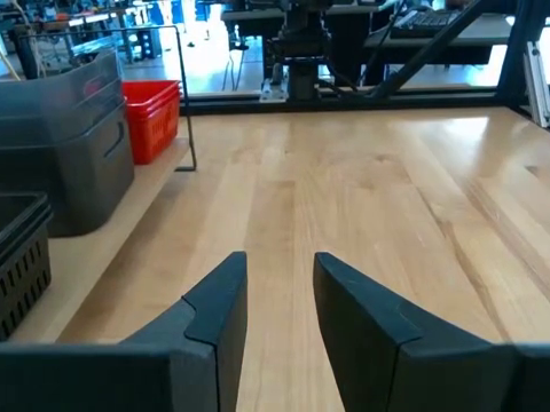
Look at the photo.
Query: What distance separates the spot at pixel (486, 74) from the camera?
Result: 0.825 metres
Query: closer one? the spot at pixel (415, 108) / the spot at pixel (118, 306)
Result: the spot at pixel (118, 306)
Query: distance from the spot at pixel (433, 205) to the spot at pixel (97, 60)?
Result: 0.367 metres
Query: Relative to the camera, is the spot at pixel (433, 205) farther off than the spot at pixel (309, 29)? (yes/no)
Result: no
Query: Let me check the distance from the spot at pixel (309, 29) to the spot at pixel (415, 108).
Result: 0.252 metres
